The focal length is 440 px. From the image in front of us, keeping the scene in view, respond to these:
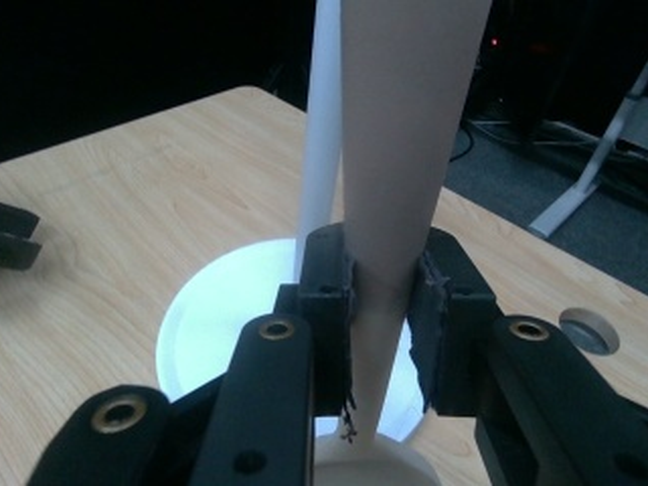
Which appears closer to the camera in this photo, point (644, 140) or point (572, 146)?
point (644, 140)

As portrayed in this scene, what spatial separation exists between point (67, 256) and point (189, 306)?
13.5cm

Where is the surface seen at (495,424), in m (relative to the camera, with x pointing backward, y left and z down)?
(-0.072, -0.028, 0.030)

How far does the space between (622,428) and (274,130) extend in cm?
56.7

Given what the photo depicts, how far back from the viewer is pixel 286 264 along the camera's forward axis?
0.386m

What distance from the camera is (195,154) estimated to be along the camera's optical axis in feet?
1.722

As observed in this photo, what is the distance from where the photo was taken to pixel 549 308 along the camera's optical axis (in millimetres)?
385

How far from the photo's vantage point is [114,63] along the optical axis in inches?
53.94

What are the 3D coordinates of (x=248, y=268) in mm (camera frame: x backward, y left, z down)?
(-380, 65, 22)

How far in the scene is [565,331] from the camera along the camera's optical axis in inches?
14.88

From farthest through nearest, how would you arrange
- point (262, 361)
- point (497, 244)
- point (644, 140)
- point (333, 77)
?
1. point (644, 140)
2. point (497, 244)
3. point (333, 77)
4. point (262, 361)

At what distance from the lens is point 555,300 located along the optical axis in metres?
0.394

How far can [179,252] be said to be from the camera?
40.5 centimetres

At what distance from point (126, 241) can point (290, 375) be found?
0.393 m

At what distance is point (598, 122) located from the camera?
1.908 metres

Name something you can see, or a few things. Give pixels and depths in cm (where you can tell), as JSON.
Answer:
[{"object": "round grommet", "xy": [586, 331], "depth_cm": 38.2}, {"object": "spatula", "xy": [406, 132]}]

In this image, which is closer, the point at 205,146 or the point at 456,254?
the point at 456,254

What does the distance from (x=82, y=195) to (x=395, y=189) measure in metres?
0.463
